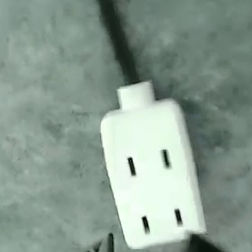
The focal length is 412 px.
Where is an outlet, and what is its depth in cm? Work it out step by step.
Position in the image: (151, 172)
Edges: (132, 85), (168, 241)
Size in the image = √((168 - 132)² + (241 - 85)²) = 160 px
Actual size ≈ 5.4 cm
Depth = focal length · actual size / size in the image = 412 · 5.4 / 160 = 13.9 cm
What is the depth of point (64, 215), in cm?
16.6
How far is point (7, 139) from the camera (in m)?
0.15
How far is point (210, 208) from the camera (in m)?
0.16
